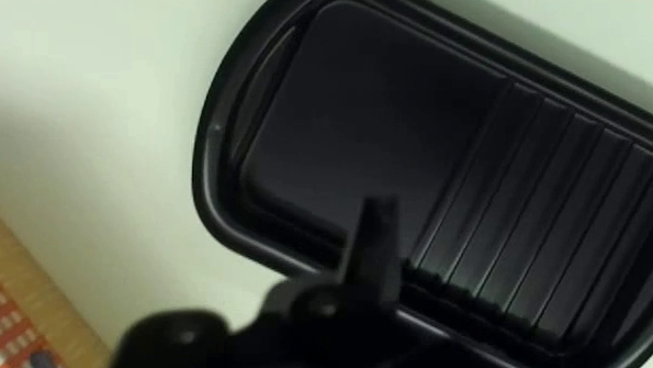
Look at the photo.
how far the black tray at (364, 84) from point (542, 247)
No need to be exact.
Just about 0.13 m.
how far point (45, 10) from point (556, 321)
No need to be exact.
Just about 0.31 m.
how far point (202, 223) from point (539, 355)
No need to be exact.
Just about 0.19 m.
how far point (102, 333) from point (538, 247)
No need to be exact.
Just about 0.24 m.
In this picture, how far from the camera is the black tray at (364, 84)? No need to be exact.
Depth: 0.41 m.
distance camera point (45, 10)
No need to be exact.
About 0.43 m.
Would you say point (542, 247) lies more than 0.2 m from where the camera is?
Yes
